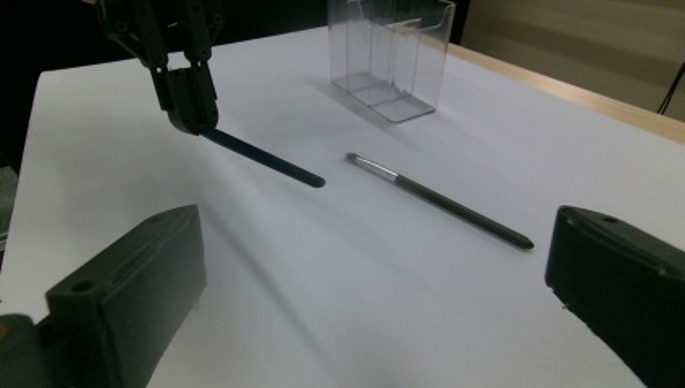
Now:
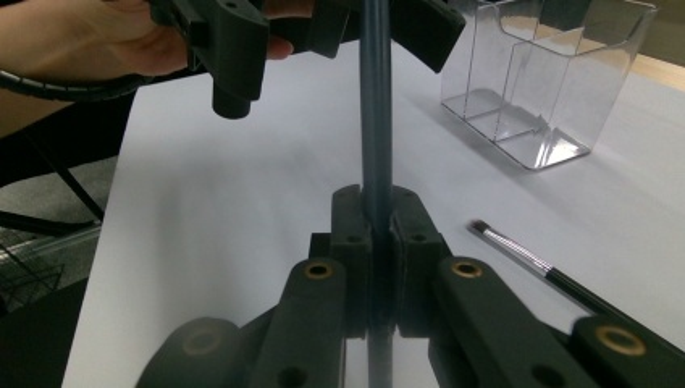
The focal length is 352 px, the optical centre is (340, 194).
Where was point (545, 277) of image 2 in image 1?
[394, 181]
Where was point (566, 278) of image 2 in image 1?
[407, 180]
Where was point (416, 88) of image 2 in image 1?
[311, 72]
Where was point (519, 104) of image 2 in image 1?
[379, 72]
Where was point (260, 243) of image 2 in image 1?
[178, 179]
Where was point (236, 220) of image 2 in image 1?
[155, 165]
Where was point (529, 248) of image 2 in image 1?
[386, 168]
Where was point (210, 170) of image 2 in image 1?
[128, 133]
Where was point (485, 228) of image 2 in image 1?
[356, 157]
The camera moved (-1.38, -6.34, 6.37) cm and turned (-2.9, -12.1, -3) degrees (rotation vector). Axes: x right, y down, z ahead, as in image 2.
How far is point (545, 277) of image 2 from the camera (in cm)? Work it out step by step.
In image 1: (394, 181)
Lens distortion: small
With the camera's turn undone = (394, 181) rotated by (2.9, 12.1, 3) degrees = (475, 167)
Shift in y = 167 - 277 = -110 px
Pixels from centre = 167 - 194 = -27 px
Depth = (focal length * move down - pixels from centre * move ahead) / shift = (352 * (-6.34) - (-27) * 6.37) / (-110) = (-2231.68 - (-171.99)) / (-110) = -2059.69 / (-110) = 18.7 cm
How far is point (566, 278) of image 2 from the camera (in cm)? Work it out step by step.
In image 1: (407, 180)
Lens distortion: small
With the camera's turn undone = (407, 180) rotated by (2.9, 12.1, 3) degrees = (490, 166)
Shift in y = 166 - 278 = -112 px
Pixels from centre = 166 - 194 = -28 px
Depth = (focal length * move down - pixels from centre * move ahead) / shift = (352 * (-6.34) - (-28) * 6.37) / (-112) = (-2231.68 - (-178.36)) / (-112) = -2053.32 / (-112) = 18.3 cm
